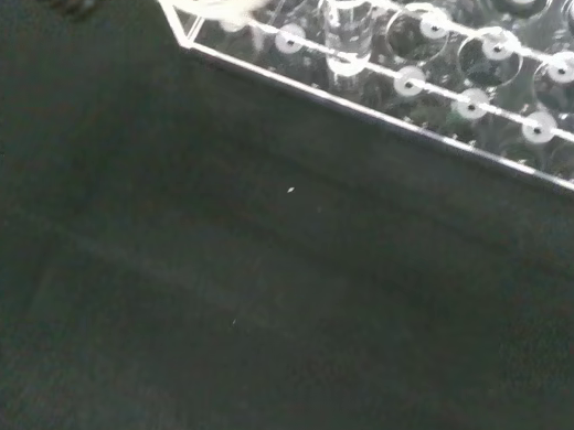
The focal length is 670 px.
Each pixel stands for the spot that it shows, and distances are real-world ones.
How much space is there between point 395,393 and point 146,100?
0.141 metres

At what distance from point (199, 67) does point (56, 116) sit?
57mm

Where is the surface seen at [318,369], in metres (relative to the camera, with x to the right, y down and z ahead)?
(0.011, 0.052, 0.226)

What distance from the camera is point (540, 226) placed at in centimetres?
23.3

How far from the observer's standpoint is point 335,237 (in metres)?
0.238

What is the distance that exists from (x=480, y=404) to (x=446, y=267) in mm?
46

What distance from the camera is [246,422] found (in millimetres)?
223

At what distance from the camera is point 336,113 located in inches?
9.89

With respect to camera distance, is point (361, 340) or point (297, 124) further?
point (297, 124)

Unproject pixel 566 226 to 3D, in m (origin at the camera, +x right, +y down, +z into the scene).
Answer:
(0.096, 0.004, 0.232)

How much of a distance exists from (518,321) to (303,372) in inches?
2.91

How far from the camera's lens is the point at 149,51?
0.870 feet

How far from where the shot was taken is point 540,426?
21.5 centimetres

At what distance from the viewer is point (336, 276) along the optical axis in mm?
235

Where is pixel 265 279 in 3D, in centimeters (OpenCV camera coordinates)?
(-0.8, 2.3, 23.6)

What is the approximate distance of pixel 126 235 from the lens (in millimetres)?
245

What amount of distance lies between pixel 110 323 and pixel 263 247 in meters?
0.060

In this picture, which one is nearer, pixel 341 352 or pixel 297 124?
pixel 341 352

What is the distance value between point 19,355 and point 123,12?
5.39 inches

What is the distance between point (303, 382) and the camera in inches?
8.87
